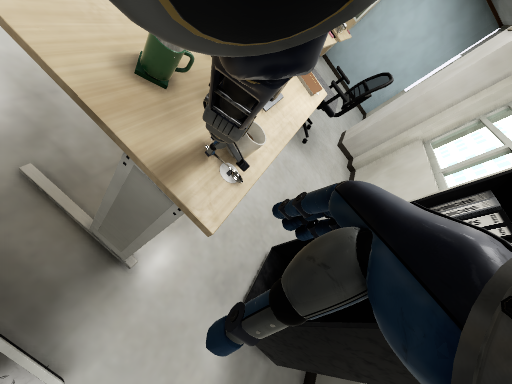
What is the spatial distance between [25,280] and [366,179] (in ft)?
9.784

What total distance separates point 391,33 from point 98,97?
562.8 cm

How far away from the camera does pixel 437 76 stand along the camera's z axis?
266.0 cm

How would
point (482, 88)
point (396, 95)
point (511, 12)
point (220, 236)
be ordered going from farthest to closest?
point (396, 95)
point (511, 12)
point (482, 88)
point (220, 236)

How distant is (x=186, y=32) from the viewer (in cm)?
7.7

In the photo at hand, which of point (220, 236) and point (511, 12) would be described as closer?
point (220, 236)

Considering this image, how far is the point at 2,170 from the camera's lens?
837mm

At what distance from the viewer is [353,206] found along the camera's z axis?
91mm

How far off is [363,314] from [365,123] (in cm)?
286.8

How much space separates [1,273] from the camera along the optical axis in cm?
73.6

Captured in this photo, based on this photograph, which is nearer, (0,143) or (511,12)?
(0,143)

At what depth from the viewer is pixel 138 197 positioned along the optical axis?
0.572 m

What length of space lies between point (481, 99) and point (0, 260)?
12.016 feet

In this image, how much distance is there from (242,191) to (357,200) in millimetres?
517

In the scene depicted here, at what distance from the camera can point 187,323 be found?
103.8cm

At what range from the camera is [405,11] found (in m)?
4.008

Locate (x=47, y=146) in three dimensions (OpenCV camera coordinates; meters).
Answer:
(-0.919, -0.201, 0.959)

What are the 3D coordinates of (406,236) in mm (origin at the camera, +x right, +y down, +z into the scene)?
(43, 13, 62)

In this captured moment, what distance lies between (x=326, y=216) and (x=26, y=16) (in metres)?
0.656

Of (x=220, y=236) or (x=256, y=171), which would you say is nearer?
(x=256, y=171)

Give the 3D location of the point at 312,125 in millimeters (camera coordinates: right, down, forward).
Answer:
(774, -911, 2980)

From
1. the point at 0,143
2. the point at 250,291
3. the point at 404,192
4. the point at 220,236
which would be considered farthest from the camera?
the point at 404,192

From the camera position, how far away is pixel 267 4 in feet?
0.214
